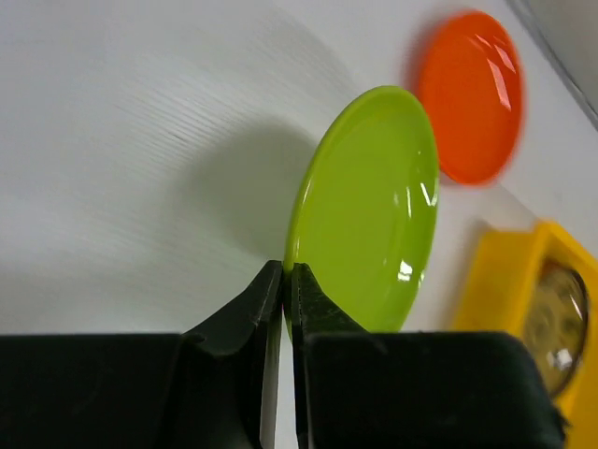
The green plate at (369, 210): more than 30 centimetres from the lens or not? no
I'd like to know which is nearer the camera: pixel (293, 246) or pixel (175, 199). pixel (293, 246)
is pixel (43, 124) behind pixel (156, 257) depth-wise no
